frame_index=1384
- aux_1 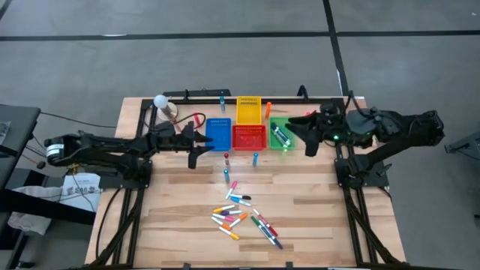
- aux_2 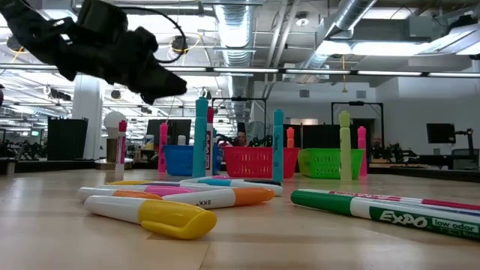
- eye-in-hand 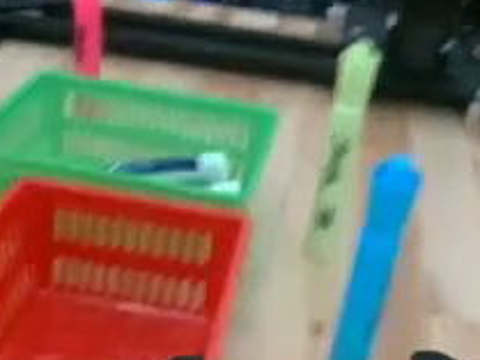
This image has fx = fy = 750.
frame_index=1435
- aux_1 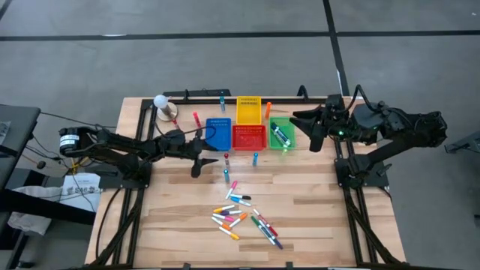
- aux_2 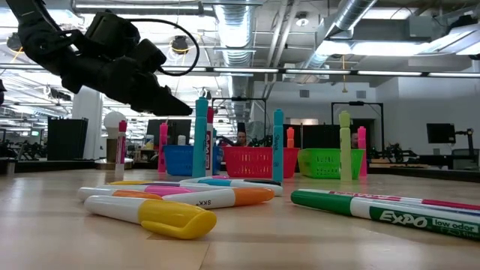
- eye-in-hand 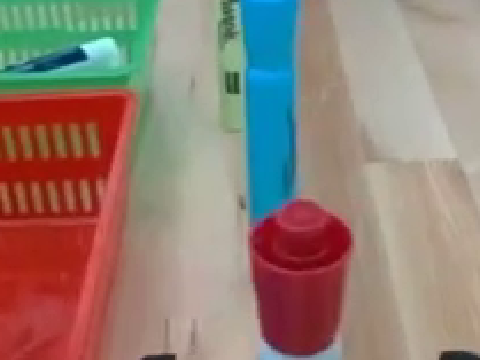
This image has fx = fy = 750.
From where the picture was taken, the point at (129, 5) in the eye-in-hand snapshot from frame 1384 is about 78.8 cm away.
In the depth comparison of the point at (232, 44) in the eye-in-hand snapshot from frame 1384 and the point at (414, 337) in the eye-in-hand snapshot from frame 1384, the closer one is the point at (414, 337) in the eye-in-hand snapshot from frame 1384.
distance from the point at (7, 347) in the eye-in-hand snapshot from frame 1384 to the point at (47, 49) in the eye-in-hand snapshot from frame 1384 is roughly 38.6 cm
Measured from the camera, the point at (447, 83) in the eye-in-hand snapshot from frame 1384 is 63.5 cm away.
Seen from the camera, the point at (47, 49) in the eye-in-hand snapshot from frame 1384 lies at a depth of 66.0 cm.
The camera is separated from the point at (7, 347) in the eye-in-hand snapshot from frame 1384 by 32.8 cm.
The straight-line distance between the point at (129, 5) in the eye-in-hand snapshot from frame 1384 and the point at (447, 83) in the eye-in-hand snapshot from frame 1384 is 33.9 cm.
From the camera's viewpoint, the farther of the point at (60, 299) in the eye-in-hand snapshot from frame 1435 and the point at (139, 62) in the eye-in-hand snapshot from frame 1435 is the point at (139, 62) in the eye-in-hand snapshot from frame 1435.
